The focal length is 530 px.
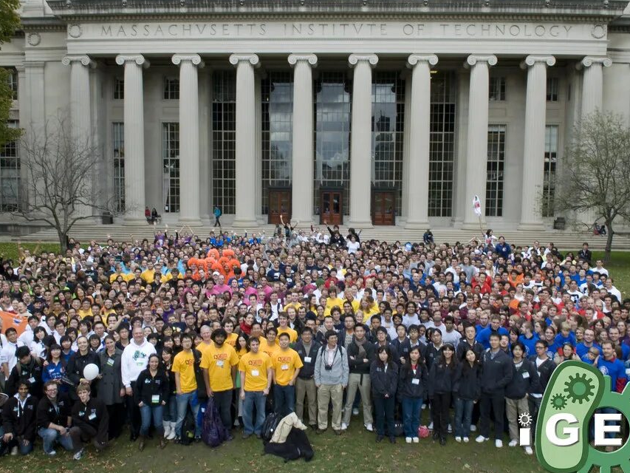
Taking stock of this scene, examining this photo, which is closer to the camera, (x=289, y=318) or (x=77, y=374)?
(x=77, y=374)

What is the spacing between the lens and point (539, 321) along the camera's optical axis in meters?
10.7

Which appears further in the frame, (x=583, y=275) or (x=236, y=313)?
(x=583, y=275)

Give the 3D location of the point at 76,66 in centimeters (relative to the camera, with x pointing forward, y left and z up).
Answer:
(3731, 1696, 1210)

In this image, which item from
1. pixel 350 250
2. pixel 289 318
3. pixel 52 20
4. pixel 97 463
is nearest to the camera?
pixel 97 463

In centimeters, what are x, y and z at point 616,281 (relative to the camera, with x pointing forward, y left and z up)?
(2434, -1370, -207)

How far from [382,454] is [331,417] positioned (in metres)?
1.42

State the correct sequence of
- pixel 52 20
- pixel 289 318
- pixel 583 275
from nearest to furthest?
pixel 289 318
pixel 583 275
pixel 52 20

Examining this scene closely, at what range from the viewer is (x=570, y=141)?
125 feet

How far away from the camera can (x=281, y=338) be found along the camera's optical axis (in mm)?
9466

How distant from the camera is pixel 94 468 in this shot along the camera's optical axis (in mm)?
8707

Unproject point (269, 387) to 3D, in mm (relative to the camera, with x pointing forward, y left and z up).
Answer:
(9637, 838, -2760)

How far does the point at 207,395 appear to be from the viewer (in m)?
9.48

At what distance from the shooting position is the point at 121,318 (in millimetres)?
11525

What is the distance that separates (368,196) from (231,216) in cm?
1162

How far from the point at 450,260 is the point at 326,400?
11.0 m

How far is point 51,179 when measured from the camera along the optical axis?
1308 inches

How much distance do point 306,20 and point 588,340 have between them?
104 ft

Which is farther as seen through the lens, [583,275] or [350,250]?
[350,250]

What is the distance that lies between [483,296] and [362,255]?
839cm

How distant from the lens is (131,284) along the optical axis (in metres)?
14.7

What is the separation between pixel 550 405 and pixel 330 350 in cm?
371

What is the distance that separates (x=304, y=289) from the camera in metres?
15.0
